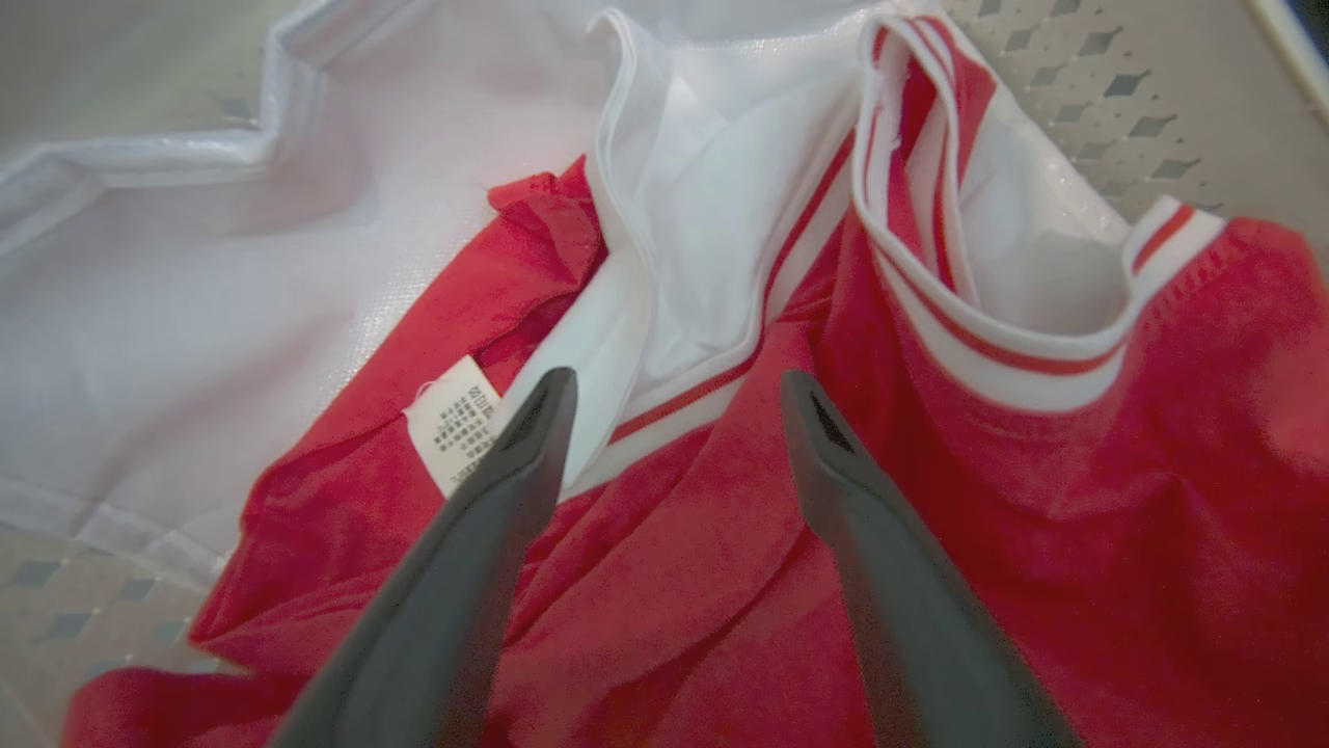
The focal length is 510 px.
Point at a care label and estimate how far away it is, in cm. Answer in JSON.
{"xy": [456, 415], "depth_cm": 13.6}
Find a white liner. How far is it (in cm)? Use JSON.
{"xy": [155, 313], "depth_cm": 10.1}
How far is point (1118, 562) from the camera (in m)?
0.102
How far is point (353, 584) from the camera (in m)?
0.122
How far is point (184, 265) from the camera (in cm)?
10.2
